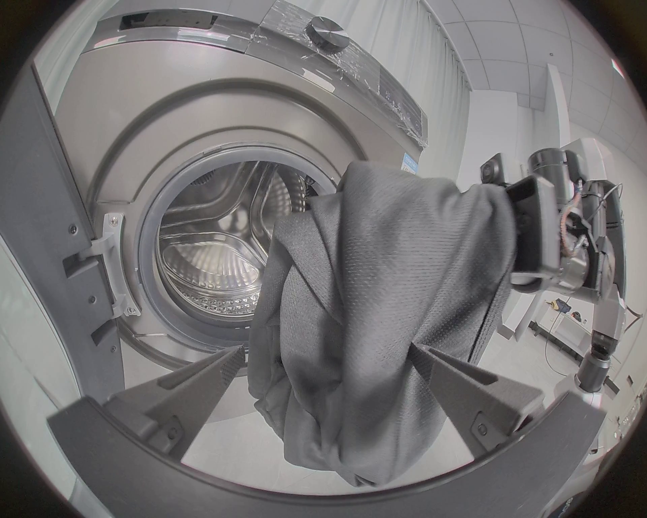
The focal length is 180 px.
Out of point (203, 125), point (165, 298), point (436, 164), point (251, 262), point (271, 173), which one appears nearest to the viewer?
point (203, 125)

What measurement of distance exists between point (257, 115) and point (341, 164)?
0.135 m

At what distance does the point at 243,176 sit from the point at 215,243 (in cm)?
20.1

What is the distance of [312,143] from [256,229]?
1.130 feet

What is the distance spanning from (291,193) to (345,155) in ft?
1.010

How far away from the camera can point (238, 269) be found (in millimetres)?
511

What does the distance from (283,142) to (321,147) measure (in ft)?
0.179

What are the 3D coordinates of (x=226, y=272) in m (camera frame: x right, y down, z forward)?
(-0.291, 0.043, 0.483)

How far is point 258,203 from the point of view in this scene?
18.15 inches

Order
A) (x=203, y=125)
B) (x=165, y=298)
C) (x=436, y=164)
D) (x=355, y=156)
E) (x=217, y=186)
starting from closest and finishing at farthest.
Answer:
(x=203, y=125) → (x=165, y=298) → (x=355, y=156) → (x=217, y=186) → (x=436, y=164)

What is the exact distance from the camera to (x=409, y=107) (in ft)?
0.816

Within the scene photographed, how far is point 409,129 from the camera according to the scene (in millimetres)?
261

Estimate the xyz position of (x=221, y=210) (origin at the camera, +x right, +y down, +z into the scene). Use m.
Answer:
(-0.266, -0.126, 0.411)

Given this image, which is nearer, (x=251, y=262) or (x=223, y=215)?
(x=223, y=215)

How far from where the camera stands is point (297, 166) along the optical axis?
0.664 ft

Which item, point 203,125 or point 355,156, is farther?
point 355,156

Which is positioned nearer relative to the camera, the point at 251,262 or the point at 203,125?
the point at 203,125

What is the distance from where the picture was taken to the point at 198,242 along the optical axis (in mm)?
416

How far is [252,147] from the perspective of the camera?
0.539 feet

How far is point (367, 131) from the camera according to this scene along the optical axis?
227 mm

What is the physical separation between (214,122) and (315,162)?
13.2cm

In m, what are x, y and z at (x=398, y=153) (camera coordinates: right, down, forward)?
(0.140, -0.197, 0.282)

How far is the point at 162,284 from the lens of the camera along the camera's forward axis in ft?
0.666
